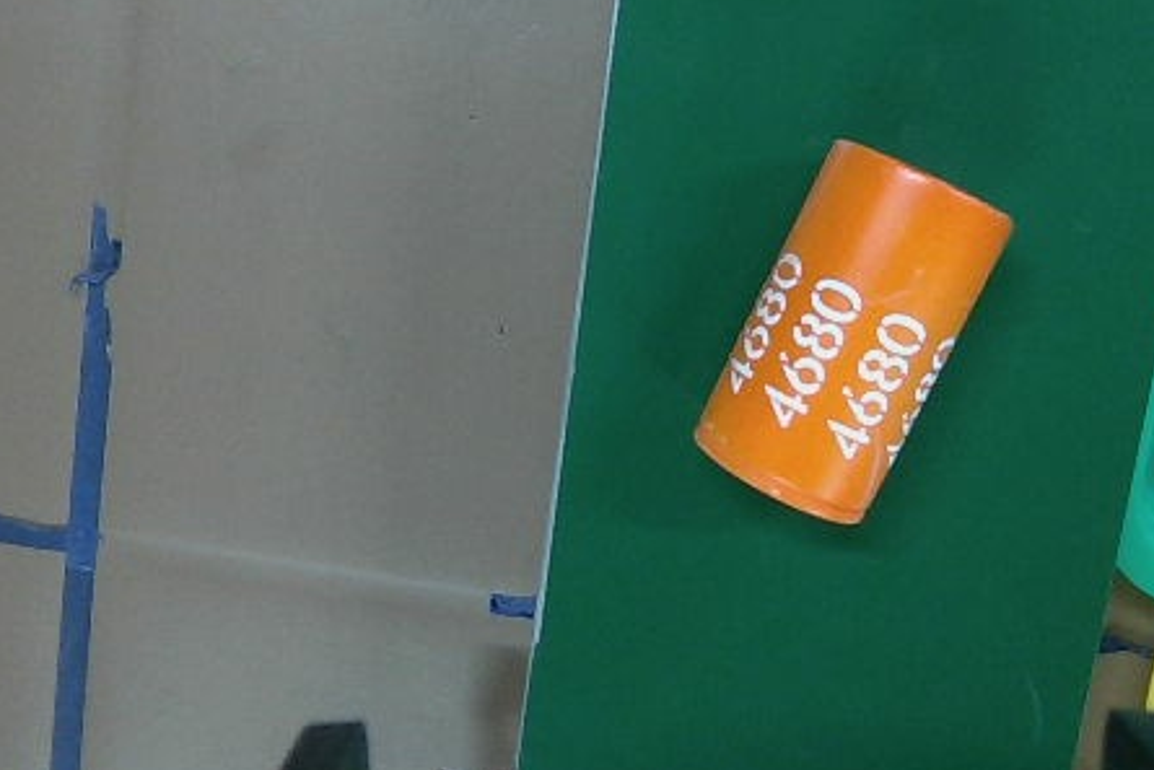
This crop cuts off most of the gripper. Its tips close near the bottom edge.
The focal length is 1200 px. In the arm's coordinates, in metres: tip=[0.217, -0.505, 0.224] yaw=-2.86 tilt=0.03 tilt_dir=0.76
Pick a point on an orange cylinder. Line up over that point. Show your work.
Orange cylinder: pixel (890, 252)
Where the gripper would land: (706, 476)
Error right in the image ≈ 0.042 m
Error up in the image ≈ 0.059 m
Image right, in the arm's axes = (cos(yaw), sin(yaw)) = (cos(-2.86), sin(-2.86)) = (-0.961, -0.278)
Image up, in the arm's axes = (-sin(yaw), cos(yaw)) = (0.278, -0.961)
Move = error right · image right + error up · image up = 0.042 · (-0.961, -0.278) + 0.059 · (0.278, -0.961) = (-0.024, -0.068) m
New position = tip + move = (0.217, -0.505) + (-0.024, -0.068) = (0.193, -0.573) m
Distance to move = √((-0.024)² + (-0.068)²) = 0.072 m
Already lined up (within 0.02 m)? 0.072 ≥ 0.02, so no
